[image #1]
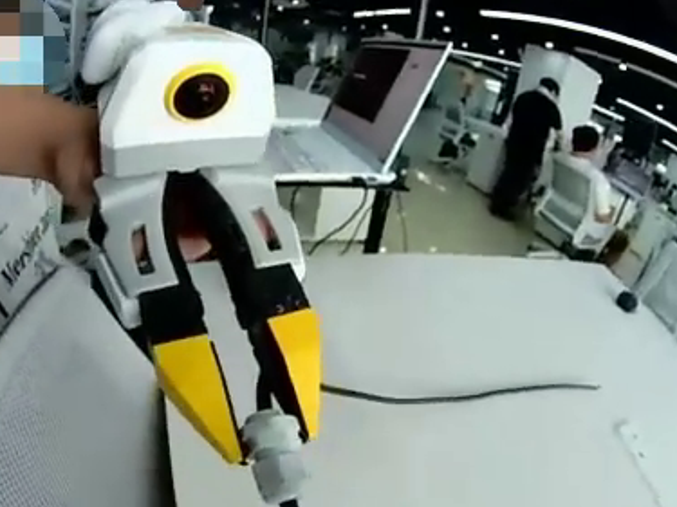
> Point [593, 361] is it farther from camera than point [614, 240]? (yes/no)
no
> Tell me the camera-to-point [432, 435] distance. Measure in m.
about 0.358 meters
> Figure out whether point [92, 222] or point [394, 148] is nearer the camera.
point [92, 222]
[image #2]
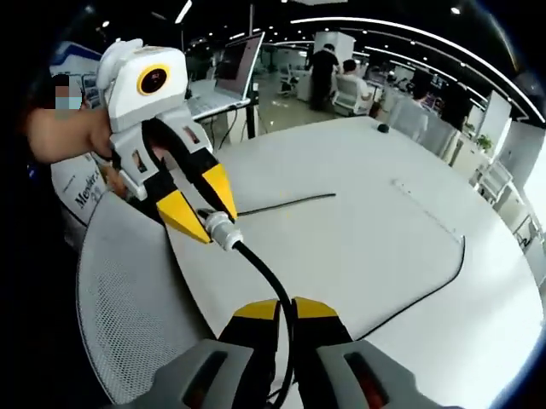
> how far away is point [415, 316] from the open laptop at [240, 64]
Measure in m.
about 0.812 meters
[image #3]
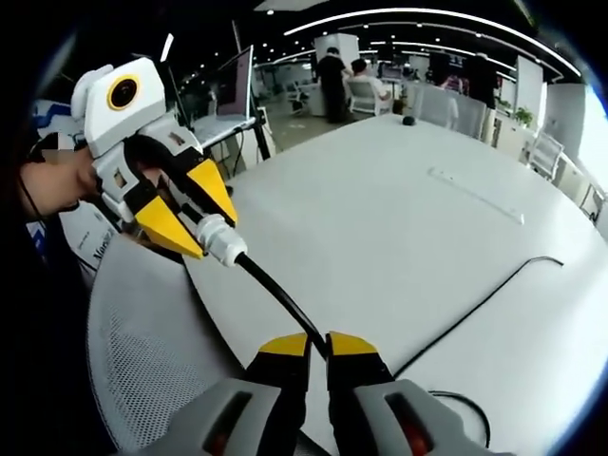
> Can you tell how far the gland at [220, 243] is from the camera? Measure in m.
about 0.102 meters
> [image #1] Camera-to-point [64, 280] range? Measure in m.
about 0.261 meters
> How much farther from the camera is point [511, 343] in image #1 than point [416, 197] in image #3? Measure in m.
0.148 meters
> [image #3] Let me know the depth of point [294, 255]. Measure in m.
about 0.320 meters
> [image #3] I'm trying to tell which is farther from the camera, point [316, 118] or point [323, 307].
point [316, 118]
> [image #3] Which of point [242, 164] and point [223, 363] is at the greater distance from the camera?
point [242, 164]
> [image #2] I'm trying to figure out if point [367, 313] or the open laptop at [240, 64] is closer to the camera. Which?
point [367, 313]
